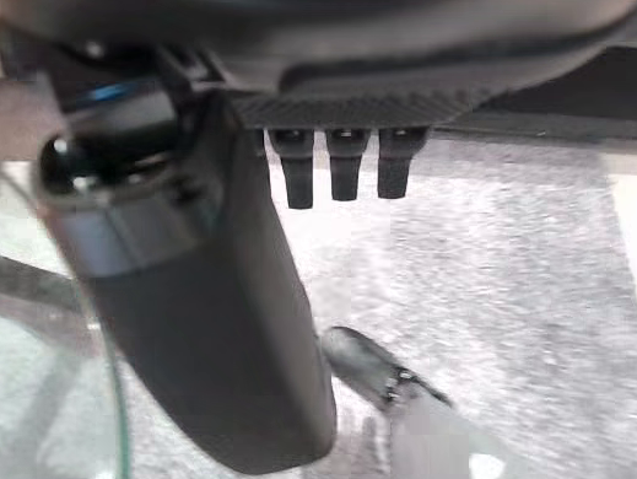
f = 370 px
From where this photo was taken, how far away is the point at (406,156)?
[a] 26 centimetres
[b] 12 centimetres
Answer:
[b] 12 centimetres
How far is the point at (244,326) from me, looking through this camera?
[a] 4 centimetres
[b] 3 centimetres
[c] 2 centimetres
[d] 6 centimetres
Answer:
[d] 6 centimetres
Camera-to-point at (538,172) range?
[a] 57 centimetres
[b] 87 centimetres
[c] 133 centimetres
Answer:
[a] 57 centimetres
Compute the depth of the point at (486,215) in camera coordinates.
[a] 28 centimetres
[b] 55 centimetres
Answer:
[b] 55 centimetres
I'm wondering how far the point at (406,156) is from the point at (386,31).
[a] 8 centimetres
[b] 12 centimetres
[c] 5 centimetres
[d] 19 centimetres
Answer:
[a] 8 centimetres
